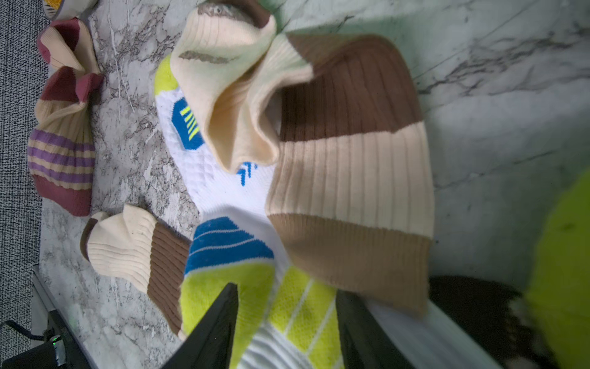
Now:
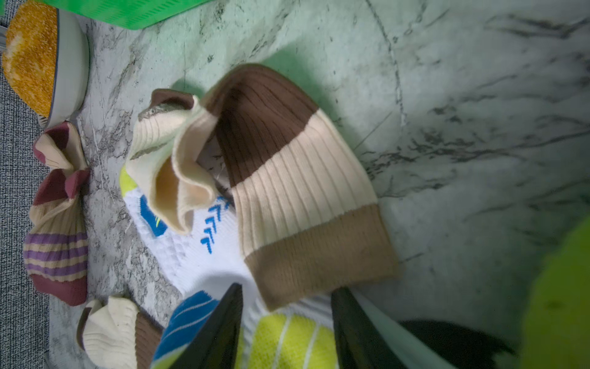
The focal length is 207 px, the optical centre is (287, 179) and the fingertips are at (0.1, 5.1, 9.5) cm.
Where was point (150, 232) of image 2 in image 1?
[178, 142]
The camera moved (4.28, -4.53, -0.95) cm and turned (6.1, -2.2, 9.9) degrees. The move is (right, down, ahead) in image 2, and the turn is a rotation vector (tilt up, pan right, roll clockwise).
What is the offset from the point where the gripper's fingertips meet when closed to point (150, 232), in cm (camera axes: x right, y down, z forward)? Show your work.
Match in image 1: (178, 142)
Lens distortion: small, but non-square pixels can throw off triangulation
Depth by eye ≈ 17.6 cm
Right of the camera ≈ -11.7 cm
Down from the camera ≈ 4.3 cm
Offset = (right, down, depth) - fingertips = (-11.7, 4.3, 17.6) - (0.1, 5.1, 9.5) = (-11.8, -0.8, 8.1) cm
Would the fingertips close on that exact spot? no
